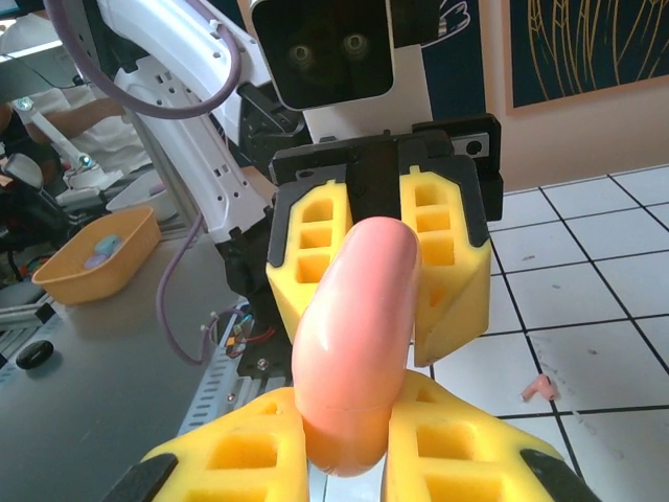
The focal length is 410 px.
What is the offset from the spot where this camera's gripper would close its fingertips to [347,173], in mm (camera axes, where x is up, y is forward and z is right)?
(67, 69, 3)

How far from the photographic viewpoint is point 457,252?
12.1cm

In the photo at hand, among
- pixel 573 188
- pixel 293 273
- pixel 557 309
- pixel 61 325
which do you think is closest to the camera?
pixel 293 273

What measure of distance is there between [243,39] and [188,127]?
0.409ft

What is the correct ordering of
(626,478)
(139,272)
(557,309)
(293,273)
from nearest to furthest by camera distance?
(293,273), (626,478), (557,309), (139,272)

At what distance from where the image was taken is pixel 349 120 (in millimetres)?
175

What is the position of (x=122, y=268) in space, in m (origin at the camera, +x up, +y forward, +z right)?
(-0.023, 0.736, -0.379)

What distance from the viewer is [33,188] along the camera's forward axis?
153.8 centimetres

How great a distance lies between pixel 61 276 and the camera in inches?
29.69

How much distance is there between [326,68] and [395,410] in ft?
0.353

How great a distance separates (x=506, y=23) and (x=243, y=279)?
53.8 centimetres

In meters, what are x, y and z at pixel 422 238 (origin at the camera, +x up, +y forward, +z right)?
(0.005, 0.126, 0.027)

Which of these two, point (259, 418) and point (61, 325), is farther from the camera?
point (61, 325)

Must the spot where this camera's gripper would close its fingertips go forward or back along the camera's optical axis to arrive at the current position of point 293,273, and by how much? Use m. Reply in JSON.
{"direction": "forward", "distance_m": 0.035}

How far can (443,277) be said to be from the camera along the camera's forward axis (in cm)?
11.8

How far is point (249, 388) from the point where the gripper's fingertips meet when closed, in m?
0.402

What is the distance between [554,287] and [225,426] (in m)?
0.484

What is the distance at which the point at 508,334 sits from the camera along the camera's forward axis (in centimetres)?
43.3

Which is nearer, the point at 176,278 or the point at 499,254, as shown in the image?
the point at 499,254

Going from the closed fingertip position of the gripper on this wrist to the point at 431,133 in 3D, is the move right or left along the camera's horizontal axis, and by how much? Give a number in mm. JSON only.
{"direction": "right", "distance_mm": 36}

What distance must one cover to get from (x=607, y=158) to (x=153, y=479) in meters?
0.825

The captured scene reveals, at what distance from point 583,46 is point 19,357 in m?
0.976

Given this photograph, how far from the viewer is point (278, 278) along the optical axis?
12.8 cm

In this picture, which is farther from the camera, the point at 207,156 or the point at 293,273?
the point at 207,156

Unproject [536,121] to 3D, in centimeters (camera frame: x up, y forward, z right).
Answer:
(22.0, 67.7, 33.5)

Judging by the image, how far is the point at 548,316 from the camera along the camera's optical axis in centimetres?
43.9

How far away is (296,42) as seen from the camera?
0.127m
